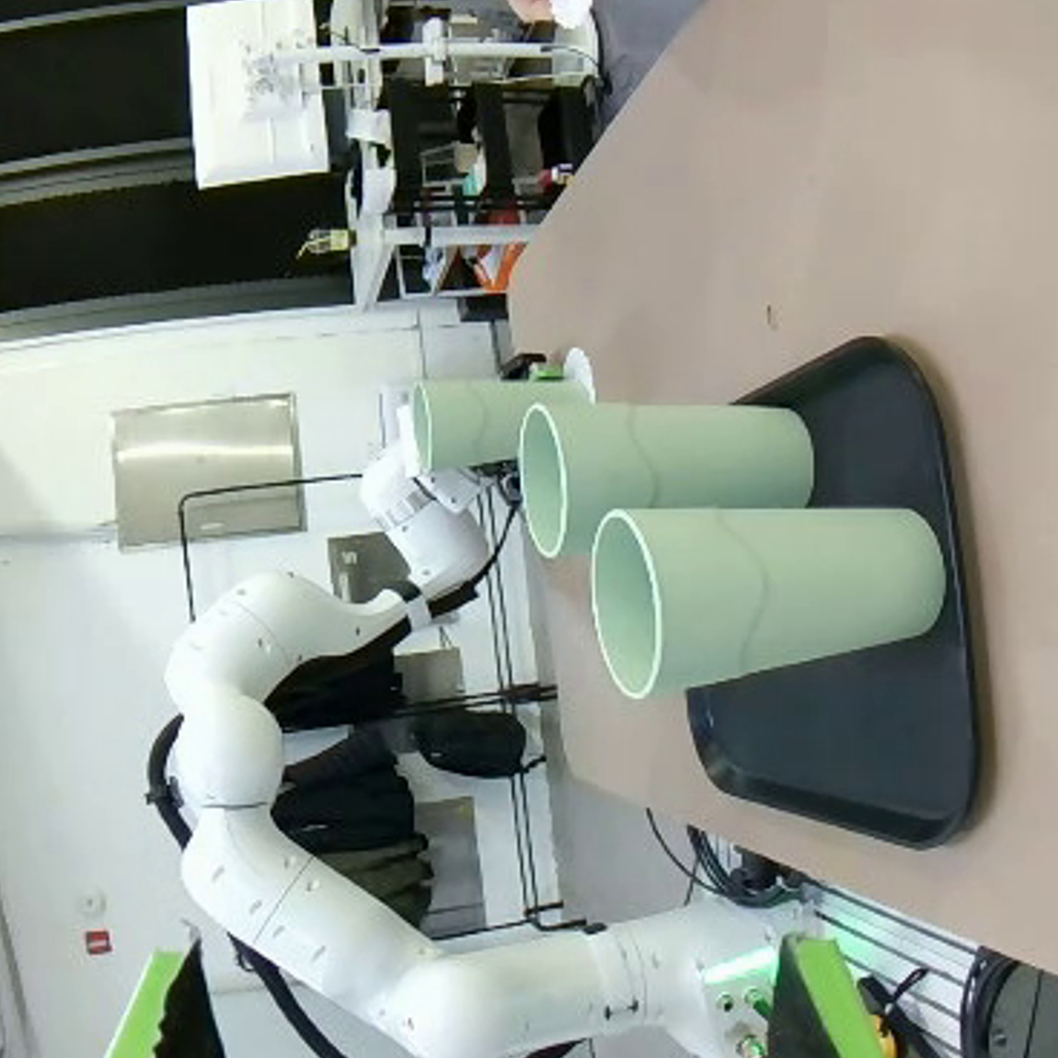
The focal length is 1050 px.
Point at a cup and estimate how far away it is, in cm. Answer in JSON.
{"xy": [711, 596], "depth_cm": 43.5}
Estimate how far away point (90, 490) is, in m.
4.011
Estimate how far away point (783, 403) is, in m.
0.590
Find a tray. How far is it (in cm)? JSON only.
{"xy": [858, 740], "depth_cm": 57.5}
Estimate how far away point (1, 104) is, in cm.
376.2
